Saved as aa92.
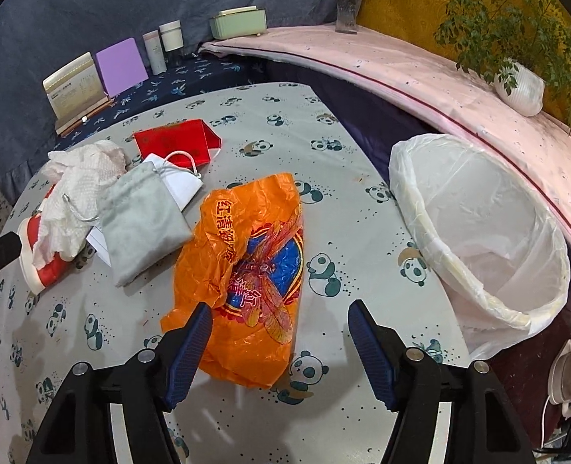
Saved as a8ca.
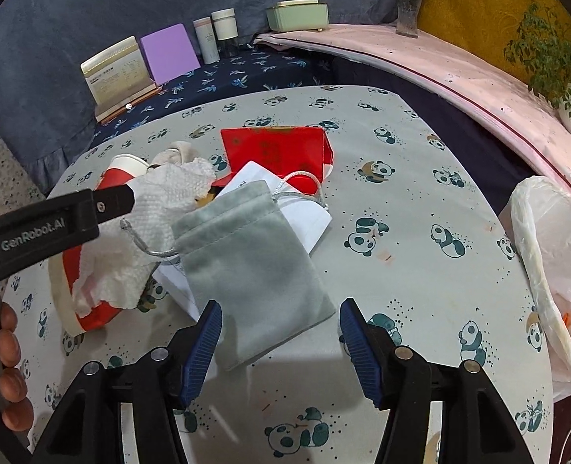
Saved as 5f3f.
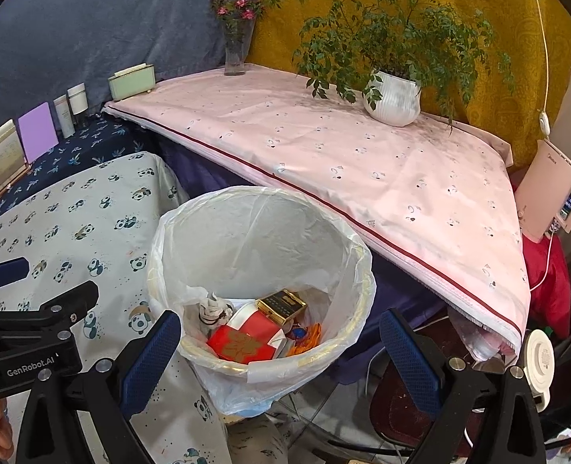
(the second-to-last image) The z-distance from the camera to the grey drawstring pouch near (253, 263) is 6 inches.
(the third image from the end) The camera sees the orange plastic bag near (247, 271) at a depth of 6 inches.
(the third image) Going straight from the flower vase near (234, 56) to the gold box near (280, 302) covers 41 inches.
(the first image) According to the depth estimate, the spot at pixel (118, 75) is 24 inches from the camera.
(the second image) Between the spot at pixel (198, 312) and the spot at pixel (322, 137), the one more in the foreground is the spot at pixel (198, 312).
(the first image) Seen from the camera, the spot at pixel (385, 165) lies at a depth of 24 inches.
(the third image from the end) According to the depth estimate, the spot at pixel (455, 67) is 21 inches from the camera.
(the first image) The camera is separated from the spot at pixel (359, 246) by 7 inches.
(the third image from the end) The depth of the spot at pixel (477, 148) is 10 inches.
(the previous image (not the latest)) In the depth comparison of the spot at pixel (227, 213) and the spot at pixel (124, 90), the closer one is the spot at pixel (227, 213).
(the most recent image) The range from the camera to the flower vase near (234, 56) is 35 inches.
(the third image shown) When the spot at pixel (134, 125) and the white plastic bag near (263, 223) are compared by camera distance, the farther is the spot at pixel (134, 125).
